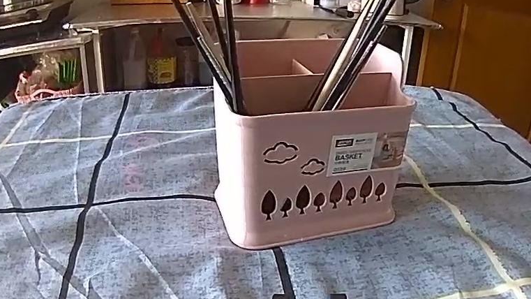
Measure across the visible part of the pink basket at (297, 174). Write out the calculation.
Real size ≈ 17.5 cm
Edges: (315, 39), (315, 237)
Apparent size = 237 - 39 = 198 px
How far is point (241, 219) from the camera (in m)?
0.329
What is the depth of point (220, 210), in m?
0.376
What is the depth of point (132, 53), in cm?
144.2
